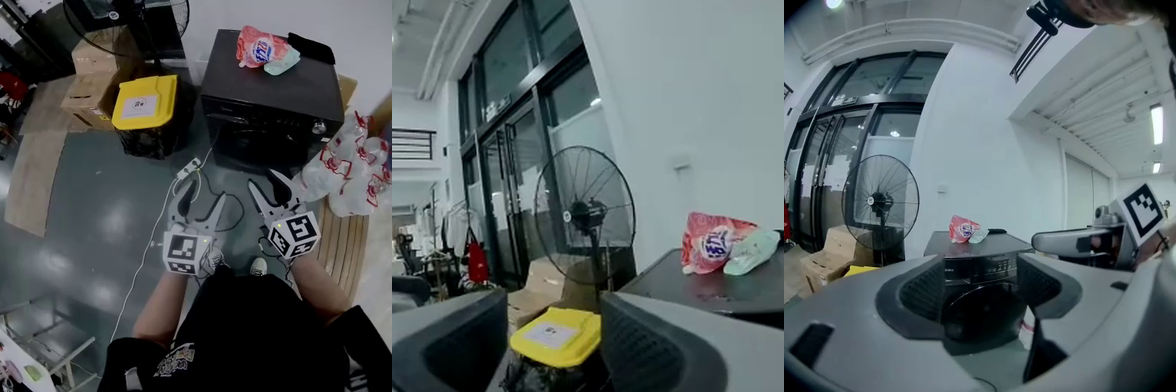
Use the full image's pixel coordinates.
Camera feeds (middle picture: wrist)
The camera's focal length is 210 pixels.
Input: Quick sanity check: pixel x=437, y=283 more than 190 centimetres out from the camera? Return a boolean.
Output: True
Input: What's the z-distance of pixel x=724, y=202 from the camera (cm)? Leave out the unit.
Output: 98.3
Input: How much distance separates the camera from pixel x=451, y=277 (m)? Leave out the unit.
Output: 2.700
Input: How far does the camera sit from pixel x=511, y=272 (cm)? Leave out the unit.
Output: 280.4
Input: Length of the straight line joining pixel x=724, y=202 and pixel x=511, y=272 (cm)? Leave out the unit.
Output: 274.5
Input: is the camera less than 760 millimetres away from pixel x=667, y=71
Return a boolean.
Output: False
